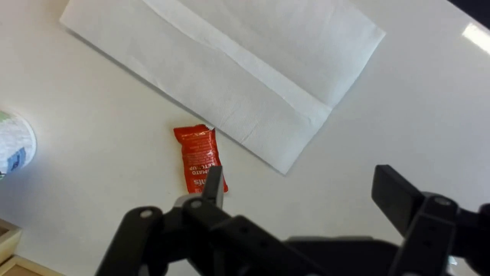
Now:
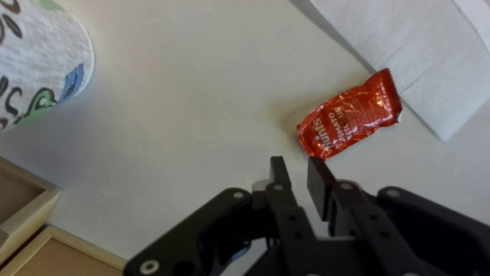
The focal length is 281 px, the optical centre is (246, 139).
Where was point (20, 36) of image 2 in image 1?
out of view
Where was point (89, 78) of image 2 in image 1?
[33, 153]
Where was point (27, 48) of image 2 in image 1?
out of view
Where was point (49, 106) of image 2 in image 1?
[1, 177]
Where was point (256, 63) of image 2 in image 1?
[140, 132]
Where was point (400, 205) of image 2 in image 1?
on the gripper
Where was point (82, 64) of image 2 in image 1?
[22, 148]
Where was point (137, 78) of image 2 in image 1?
[64, 150]
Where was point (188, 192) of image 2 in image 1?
[109, 224]
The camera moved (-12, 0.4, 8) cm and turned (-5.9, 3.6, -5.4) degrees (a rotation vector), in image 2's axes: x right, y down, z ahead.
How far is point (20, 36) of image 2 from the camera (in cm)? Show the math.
In image 1: out of view, so can't triangulate
Depth by eye: about 10.1 cm
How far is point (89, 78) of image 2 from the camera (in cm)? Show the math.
In image 1: (33, 153)
Lens distortion: small
Corrected for the turn = (33, 153) rotated by (5.9, -3.6, 5.4) degrees = (4, 102)
Shift in x = 4 - 89 = -85 px
Pixels from centre = 4 - 246 = -242 px
Depth = (focal length * move right - pixels from centre * move ahead) / shift = (281 * (-12) - (-242) * 8) / (-85) = (-3372 - (-1936)) / (-85) = -1436 / (-85) = 16.9 cm
